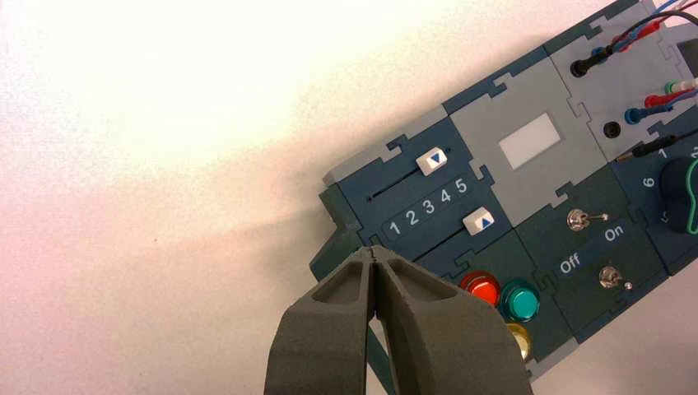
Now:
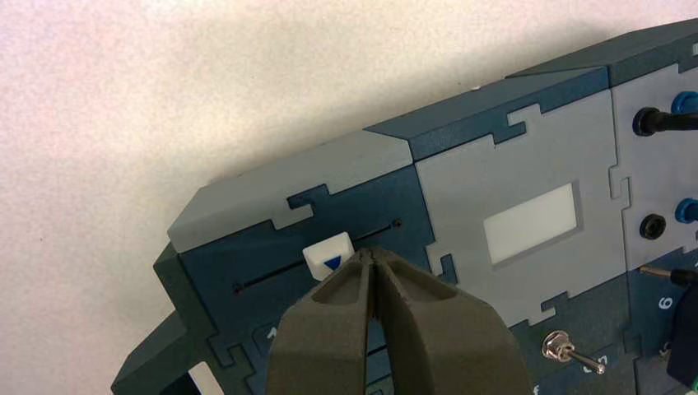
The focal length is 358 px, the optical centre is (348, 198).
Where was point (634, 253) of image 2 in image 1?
[607, 149]
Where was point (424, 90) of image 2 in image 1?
[444, 97]
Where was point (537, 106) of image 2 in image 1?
[508, 73]
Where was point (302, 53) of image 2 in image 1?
[365, 91]
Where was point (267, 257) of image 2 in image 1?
[381, 178]
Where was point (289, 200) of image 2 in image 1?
[387, 145]
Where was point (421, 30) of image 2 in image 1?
[432, 63]
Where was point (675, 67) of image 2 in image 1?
[583, 36]
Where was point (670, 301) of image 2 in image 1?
[652, 180]
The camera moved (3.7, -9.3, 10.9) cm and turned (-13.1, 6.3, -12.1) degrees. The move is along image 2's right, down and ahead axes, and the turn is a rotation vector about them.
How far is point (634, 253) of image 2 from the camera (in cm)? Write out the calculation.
Same point in image 1: (607, 149)
Lens distortion: small
Without the rotation = (607, 149) rotated by (13.1, -6.3, 12.1) degrees = (573, 120)
Shift in y = 120 − 253 = -133 px
Pixels from centre = 120 − 198 = -78 px
Depth = (focal length × move down − pixels from centre × move ahead) / shift = (358 × (-9.3) − (-78) × 10.9) / (-133) = (-3329.4 − (-850.2)) / (-133) = -2479.2 / (-133) = 18.6 cm
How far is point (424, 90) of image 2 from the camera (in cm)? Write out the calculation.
Same point in image 1: (444, 97)
Lens distortion: small
Without the rotation = (444, 97) rotated by (13.1, -6.3, 12.1) degrees = (439, 26)
Shift in y = 26 − 90 = -64 px
Pixels from centre = 26 − 198 = -172 px
Depth = (focal length × move down − pixels from centre × move ahead) / shift = (358 × (-9.3) − (-172) × 10.9) / (-64) = (-3329.4 − (-1874.8)) / (-64) = -1454.6 / (-64) = 22.7 cm
